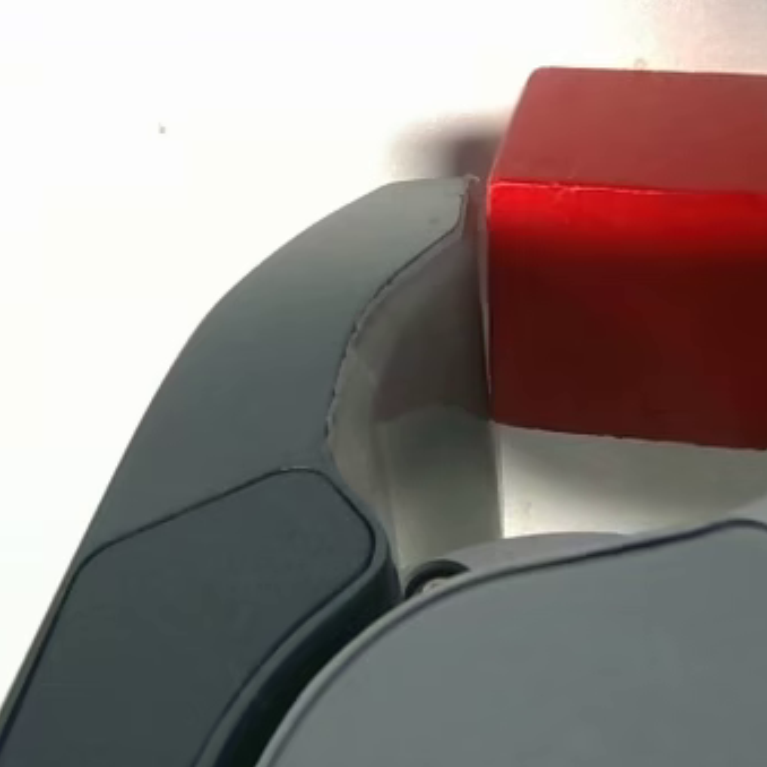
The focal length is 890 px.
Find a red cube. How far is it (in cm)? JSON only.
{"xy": [655, 197], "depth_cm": 10.0}
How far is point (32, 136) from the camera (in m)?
0.162
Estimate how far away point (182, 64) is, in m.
0.148
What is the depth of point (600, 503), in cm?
18.5
